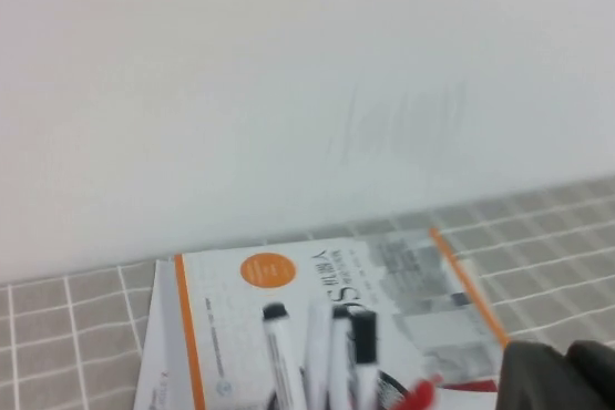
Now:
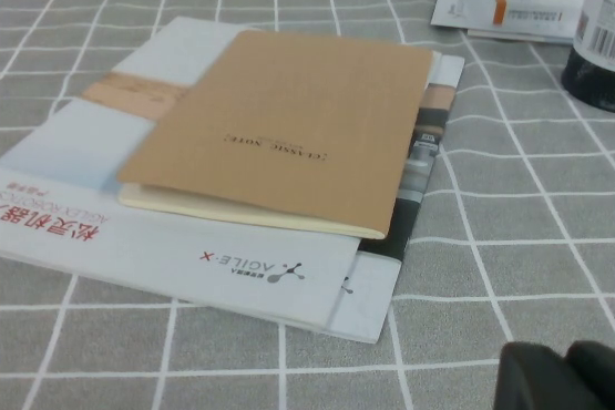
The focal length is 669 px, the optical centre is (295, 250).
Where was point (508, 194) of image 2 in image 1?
out of view
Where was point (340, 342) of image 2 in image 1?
out of view
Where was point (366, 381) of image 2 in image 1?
out of view
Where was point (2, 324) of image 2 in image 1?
out of view
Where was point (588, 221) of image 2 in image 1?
out of view
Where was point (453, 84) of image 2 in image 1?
out of view
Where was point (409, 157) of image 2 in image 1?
out of view
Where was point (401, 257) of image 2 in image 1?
out of view
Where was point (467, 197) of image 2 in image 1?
out of view
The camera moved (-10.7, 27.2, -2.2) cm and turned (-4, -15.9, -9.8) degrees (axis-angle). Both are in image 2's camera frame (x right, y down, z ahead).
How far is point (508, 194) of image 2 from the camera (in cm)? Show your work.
Match in image 1: out of view, so can't triangulate
Depth by eye ≈ 36.9 cm
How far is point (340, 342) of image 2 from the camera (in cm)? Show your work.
Match in image 1: out of view, so can't triangulate
Depth by eye ≈ 28.8 cm
